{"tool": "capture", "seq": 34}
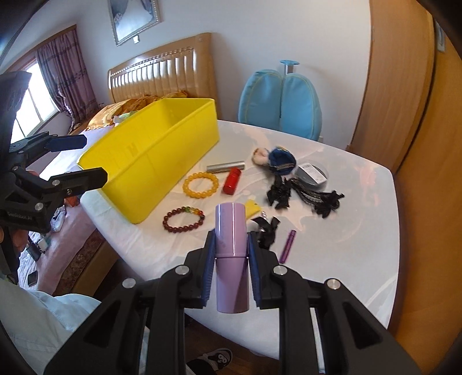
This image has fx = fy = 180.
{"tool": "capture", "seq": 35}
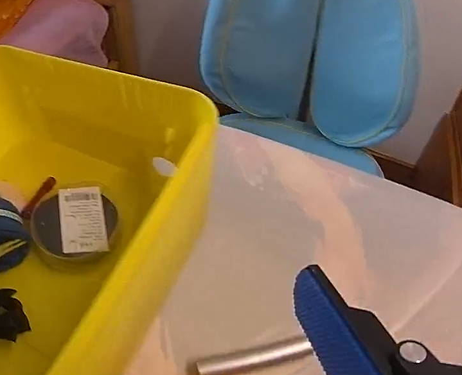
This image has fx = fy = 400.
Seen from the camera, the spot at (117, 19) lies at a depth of 107.2cm.
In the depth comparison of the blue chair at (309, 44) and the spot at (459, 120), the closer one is the blue chair at (309, 44).
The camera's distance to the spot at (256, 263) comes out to 31.3cm.
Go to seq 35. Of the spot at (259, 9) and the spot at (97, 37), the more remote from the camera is the spot at (97, 37).
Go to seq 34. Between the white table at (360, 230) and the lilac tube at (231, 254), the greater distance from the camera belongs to the white table.
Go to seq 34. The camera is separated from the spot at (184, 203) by 34.6cm.
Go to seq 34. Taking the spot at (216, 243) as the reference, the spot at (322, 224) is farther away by 17.4cm.
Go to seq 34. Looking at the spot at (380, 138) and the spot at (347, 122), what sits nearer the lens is the spot at (380, 138).
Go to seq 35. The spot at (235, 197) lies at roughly 35.0cm from the camera.
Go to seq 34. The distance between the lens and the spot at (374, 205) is 29.0cm.
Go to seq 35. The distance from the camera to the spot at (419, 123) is 115.1cm.
